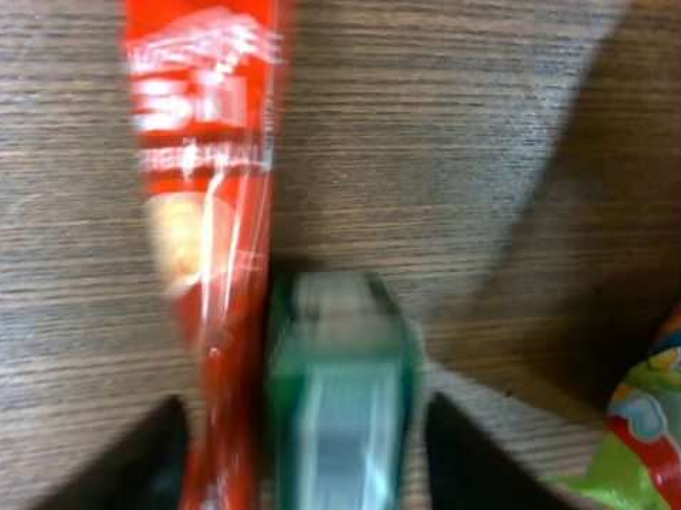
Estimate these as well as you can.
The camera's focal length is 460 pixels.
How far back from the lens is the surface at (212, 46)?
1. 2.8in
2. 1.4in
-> 1
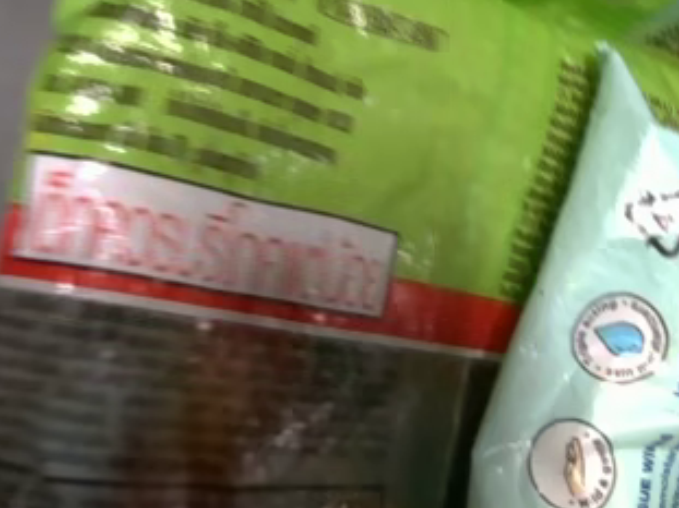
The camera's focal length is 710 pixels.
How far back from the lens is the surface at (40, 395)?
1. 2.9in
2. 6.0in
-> 1
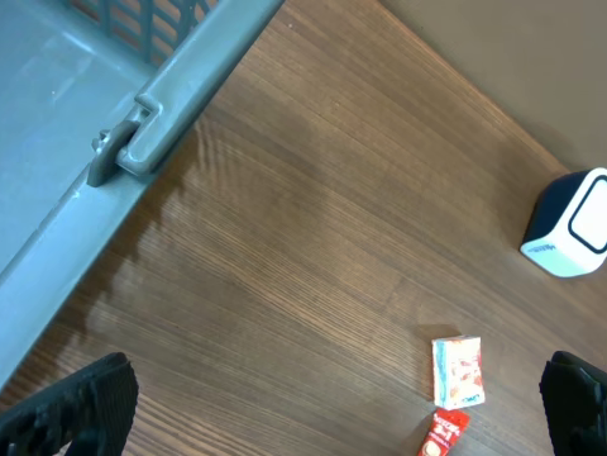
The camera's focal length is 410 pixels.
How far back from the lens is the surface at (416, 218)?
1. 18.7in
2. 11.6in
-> 1
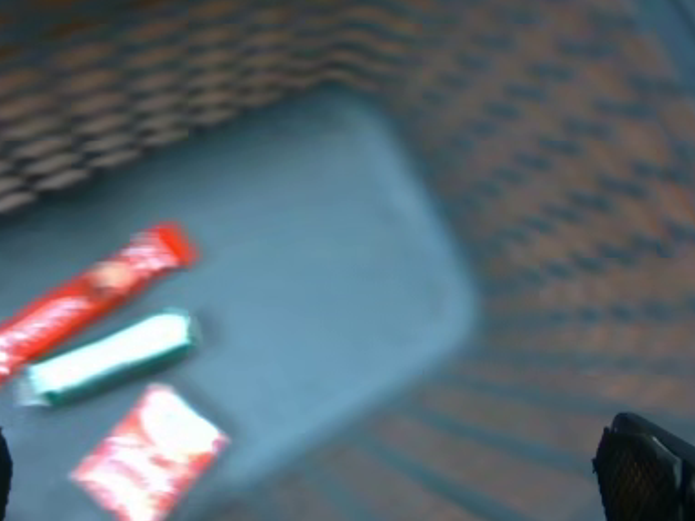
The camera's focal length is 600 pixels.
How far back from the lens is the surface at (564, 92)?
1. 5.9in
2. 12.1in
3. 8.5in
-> 2
